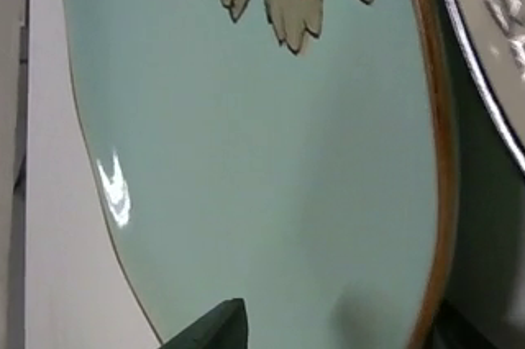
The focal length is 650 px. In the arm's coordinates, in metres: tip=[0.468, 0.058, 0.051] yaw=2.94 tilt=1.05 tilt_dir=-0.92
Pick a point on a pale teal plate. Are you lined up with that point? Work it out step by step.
Pale teal plate: at (251, 18)
Spot straight below the gripper: (353, 306)
Offset right in the picture ≈ -0.042 m
Offset up in the picture ≈ 0.066 m
Picture right, in the arm's axes = (cos(yaw), sin(yaw)) = (cos(2.94), sin(2.94)) = (-0.980, 0.200)
Picture up, in the arm's axes = (-sin(yaw), cos(yaw)) = (-0.200, -0.980)
Move = offset right × picture right + offset up × picture up = -0.042 × (-0.980, 0.200) + 0.066 × (-0.200, -0.980) = (0.028, -0.073) m
New position = tip + move = (0.468, 0.058) + (0.028, -0.073) = (0.496, -0.015) m
Length of the move = √(0.028² + (-0.073)²) = 0.078 m
Lined up (within 0.02 m)? 0.078 ≥ 0.02, so no
